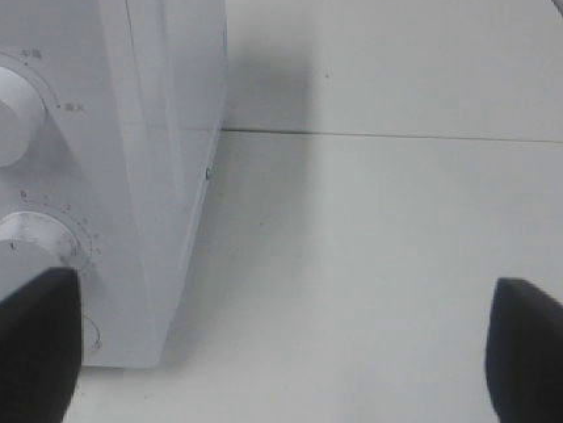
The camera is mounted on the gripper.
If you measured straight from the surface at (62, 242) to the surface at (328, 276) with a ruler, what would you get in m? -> 0.193
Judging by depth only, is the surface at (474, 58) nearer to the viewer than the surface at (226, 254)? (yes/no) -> No
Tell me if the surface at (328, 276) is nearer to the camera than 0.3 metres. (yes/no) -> No
